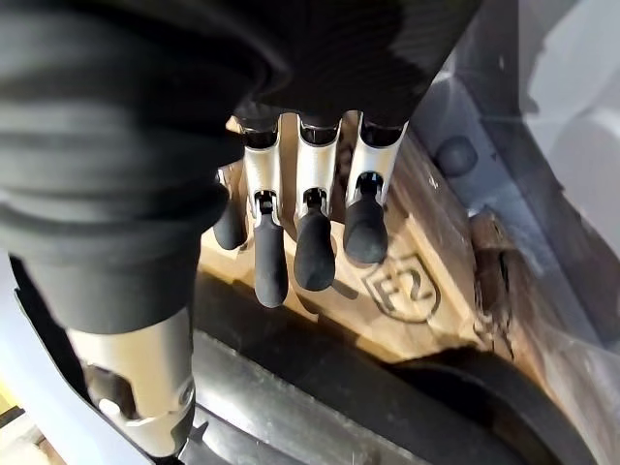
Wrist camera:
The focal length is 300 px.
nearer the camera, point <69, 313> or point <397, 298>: point <69, 313>
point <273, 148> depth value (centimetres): 13.2
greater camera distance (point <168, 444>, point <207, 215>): point <168, 444>
